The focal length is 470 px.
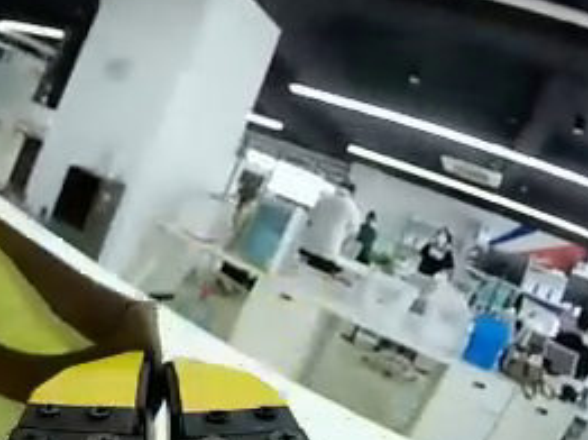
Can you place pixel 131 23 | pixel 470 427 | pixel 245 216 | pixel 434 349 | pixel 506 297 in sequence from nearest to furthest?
pixel 470 427, pixel 434 349, pixel 245 216, pixel 131 23, pixel 506 297

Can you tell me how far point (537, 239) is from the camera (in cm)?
570.7

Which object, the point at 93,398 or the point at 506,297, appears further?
the point at 506,297

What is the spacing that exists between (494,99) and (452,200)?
2419 millimetres

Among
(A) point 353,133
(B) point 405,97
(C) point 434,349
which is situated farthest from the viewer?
(A) point 353,133

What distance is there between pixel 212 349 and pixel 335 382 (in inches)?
114.57

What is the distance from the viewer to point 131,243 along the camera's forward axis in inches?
122.34

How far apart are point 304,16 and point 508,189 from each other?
386.2 centimetres

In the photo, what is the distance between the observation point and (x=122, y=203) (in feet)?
9.743

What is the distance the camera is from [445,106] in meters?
4.548

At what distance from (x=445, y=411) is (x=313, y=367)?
106.0 cm

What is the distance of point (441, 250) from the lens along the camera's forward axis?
5.987m

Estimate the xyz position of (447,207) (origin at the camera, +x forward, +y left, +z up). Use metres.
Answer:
(6.232, -2.099, 0.110)

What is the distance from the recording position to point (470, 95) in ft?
13.412

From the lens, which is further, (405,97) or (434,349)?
(405,97)

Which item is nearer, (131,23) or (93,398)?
(93,398)

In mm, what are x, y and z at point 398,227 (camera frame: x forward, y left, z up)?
(6402, -1431, -132)

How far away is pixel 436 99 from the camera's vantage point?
4.453 m

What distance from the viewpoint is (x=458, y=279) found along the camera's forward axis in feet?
18.611

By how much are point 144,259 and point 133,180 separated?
0.627 meters

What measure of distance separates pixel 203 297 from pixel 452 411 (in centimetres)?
276.0

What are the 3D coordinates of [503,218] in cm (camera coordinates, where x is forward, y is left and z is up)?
(593.4, -282.9, -7.3)

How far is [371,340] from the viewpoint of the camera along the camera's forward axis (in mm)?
4993
